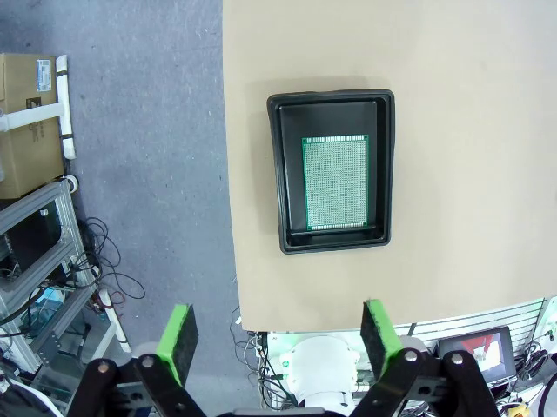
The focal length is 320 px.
[INFO] the spot at pixel 147,293 vs the spot at pixel 76,262 closest: spot at pixel 76,262
[INFO] the spot at pixel 294,84 depth (from camera) (metres): 0.336
[INFO] depth at the spot at pixel 464,262 (metres): 0.428
[INFO] sensor-to-spot at pixel 452,116 distance (metres): 0.344
[INFO] the spot at pixel 165,208 distance from lens (metres): 1.337
